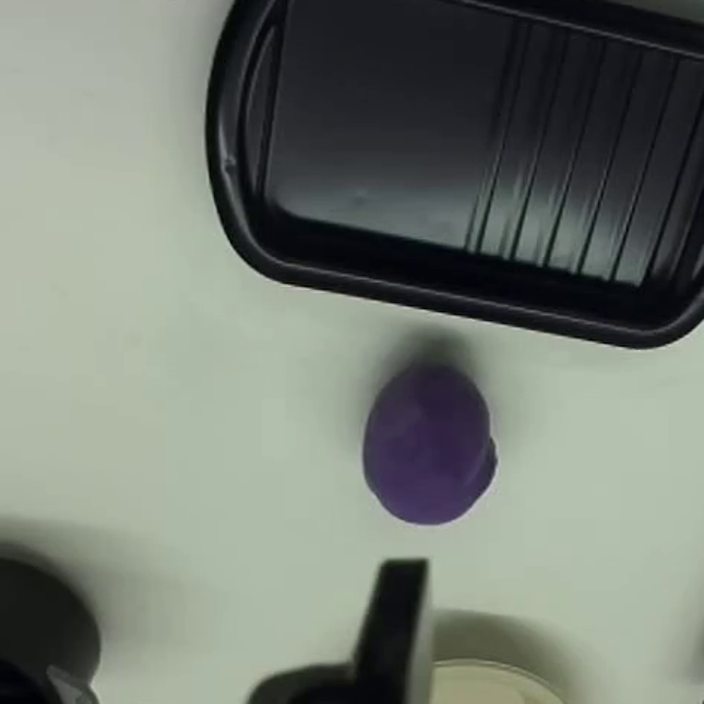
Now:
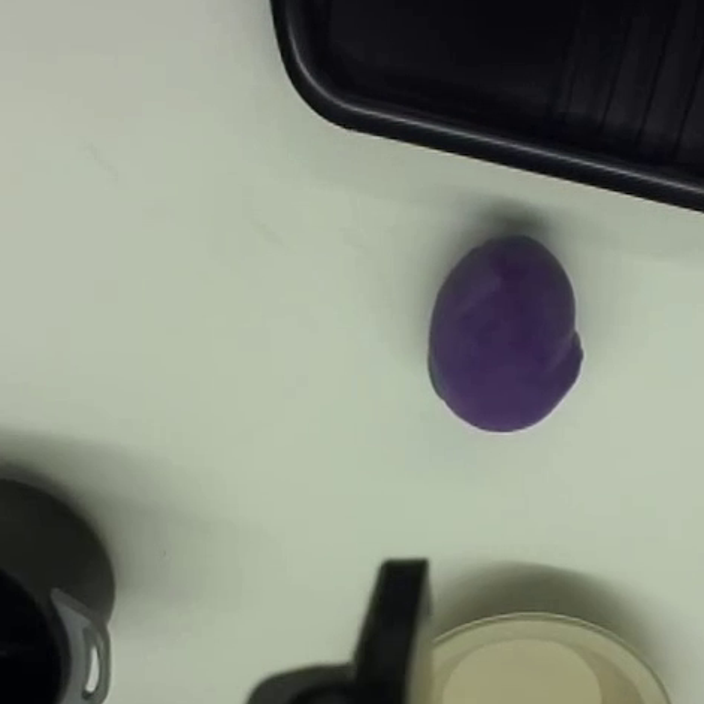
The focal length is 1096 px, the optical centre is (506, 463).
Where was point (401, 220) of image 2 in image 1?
[336, 346]
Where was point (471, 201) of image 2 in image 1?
[398, 327]
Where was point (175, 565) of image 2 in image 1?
[152, 618]
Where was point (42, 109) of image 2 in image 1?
[11, 260]
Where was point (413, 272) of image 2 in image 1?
[348, 383]
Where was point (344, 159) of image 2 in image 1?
[283, 294]
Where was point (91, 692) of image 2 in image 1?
out of view
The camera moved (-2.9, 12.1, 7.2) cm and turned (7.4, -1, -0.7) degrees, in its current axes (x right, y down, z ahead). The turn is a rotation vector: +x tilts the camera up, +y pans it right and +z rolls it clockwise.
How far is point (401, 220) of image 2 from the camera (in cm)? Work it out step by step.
In image 1: (336, 346)
Lens distortion: small
Corrected for the turn = (336, 346) rotated by (-7.4, 1, 0.7) degrees = (357, 486)
Shift in y = 486 - 220 = 266 px
Pixels from centre = 486 - 463 = 23 px
Depth = (focal length * move down - pixels from centre * move ahead) / shift = (1096 * 12.1 - 23 * 7.2) / 266 = (13261.6 - 165.6) / 266 = 13096 / 266 = 49.2 cm
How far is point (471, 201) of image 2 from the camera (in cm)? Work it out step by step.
In image 1: (398, 327)
Lens distortion: small
Corrected for the turn = (398, 327) rotated by (-7.4, 1, 0.7) degrees = (419, 468)
Shift in y = 468 - 201 = 267 px
Pixels from centre = 468 - 463 = 5 px
Depth = (focal length * move down - pixels from centre * move ahead) / shift = (1096 * 12.1 - 5 * 7.2) / 267 = (13261.6 - 36) / 267 = 13225.6 / 267 = 49.5 cm
